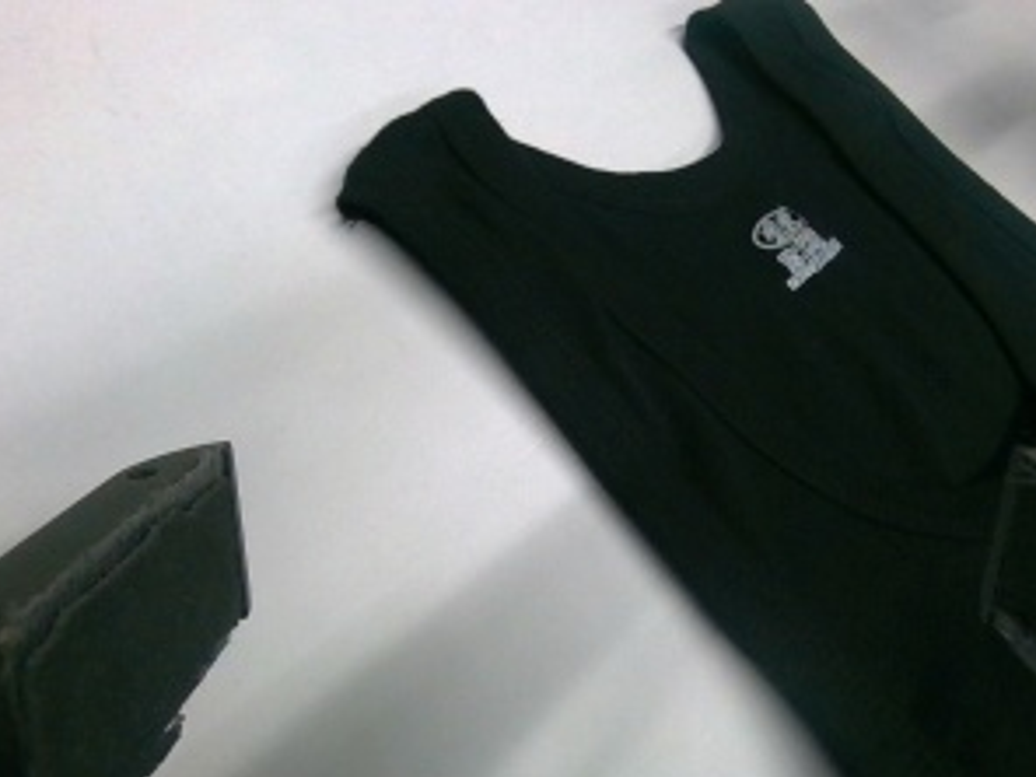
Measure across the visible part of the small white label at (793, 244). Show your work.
Real size: about 2.4 cm
Opposite edges: (764, 215), (821, 272)
Size in the image = sqrt((821 - 764)^2 + (272 - 215)^2) = 81 px
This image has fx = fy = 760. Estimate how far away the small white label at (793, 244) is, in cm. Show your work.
Depth = focal length * real size / size in the image = 760 * 2.4 / 81 = 22.5 cm
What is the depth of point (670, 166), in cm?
23.0
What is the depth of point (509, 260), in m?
0.184
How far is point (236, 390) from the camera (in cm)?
15.1
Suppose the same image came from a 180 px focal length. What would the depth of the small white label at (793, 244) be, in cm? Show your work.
Depth = focal length * real size / size in the image = 180 * 2.4 / 81 = 5.3 cm
